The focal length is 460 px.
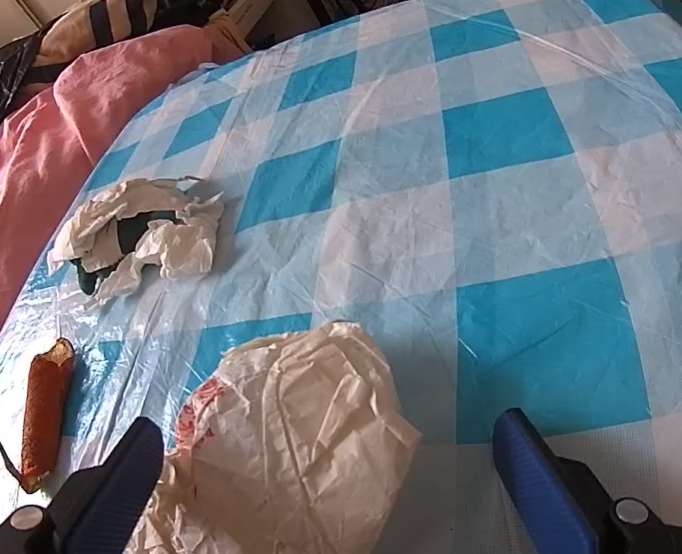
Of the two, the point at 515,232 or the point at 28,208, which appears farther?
the point at 28,208

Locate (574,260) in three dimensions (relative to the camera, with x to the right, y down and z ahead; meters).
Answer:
(0.077, -0.006, 0.138)

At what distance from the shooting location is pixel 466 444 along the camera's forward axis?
11.8 centimetres

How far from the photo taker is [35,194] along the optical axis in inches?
15.46

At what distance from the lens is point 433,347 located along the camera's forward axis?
0.467 feet

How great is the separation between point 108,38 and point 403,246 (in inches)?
27.65

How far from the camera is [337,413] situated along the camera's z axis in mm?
108

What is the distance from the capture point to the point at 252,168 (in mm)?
265

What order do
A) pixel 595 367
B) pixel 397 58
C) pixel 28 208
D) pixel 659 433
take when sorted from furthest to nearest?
pixel 28 208 > pixel 397 58 > pixel 595 367 > pixel 659 433

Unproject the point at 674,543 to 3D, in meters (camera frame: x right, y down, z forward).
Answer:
(0.057, 0.044, 0.052)

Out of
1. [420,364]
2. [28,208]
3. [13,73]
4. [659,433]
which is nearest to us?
[659,433]

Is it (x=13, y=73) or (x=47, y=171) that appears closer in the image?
(x=47, y=171)

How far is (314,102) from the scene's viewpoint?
0.285m

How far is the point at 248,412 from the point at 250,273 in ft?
0.328

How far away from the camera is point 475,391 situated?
0.415 ft

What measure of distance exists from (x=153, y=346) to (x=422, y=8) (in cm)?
30.7

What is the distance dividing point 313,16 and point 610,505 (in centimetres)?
130.7

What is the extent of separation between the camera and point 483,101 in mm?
212

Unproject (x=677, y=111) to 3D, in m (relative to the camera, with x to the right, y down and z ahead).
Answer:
(0.146, -0.074, 0.151)

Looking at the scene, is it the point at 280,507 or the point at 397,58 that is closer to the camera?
the point at 280,507

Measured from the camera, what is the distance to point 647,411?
9.8 cm

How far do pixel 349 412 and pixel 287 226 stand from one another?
12.4 centimetres

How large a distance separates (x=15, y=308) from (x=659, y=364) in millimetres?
416
